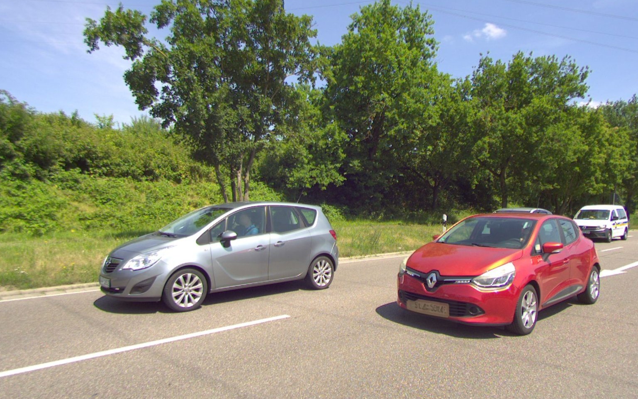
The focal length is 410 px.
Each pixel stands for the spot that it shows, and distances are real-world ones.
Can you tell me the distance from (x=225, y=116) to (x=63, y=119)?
1512cm

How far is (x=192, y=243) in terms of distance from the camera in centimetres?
602

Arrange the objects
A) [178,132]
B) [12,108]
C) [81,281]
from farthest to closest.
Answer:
[12,108] → [178,132] → [81,281]

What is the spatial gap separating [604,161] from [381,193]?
16.9 meters

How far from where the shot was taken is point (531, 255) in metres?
5.25

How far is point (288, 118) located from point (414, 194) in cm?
2634

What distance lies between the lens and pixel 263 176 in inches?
1087

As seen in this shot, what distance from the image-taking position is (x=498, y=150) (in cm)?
2503

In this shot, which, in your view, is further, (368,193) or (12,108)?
(368,193)

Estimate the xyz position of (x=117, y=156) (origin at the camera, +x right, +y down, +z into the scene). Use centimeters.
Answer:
(-1039, -213, 2108)

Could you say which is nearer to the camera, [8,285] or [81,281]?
[8,285]

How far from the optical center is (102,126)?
2388 centimetres

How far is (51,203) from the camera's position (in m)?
15.8

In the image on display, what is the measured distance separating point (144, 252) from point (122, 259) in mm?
296

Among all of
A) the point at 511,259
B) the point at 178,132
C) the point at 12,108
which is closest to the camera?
the point at 511,259

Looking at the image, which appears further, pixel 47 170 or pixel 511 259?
pixel 47 170

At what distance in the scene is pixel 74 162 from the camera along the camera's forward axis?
20.3 m

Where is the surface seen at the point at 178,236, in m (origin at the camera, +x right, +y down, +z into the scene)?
(-2.14, 0.54, 6.25)

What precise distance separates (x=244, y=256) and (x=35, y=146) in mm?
15730

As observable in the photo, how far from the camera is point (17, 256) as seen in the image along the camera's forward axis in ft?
27.0

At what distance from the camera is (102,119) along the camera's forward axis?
932 inches

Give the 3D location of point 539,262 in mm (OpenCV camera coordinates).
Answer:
(2806, 767, 5269)

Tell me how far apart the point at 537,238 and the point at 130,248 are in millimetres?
5648
